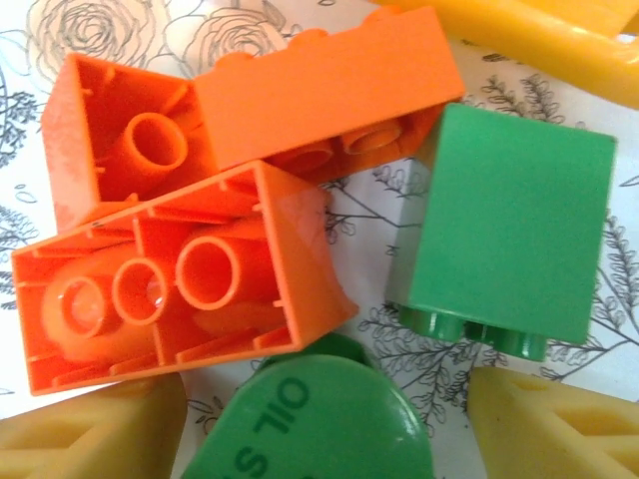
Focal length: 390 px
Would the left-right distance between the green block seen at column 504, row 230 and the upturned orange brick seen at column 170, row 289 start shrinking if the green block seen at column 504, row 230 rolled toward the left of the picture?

yes

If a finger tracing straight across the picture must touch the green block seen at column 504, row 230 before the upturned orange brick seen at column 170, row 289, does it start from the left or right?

right

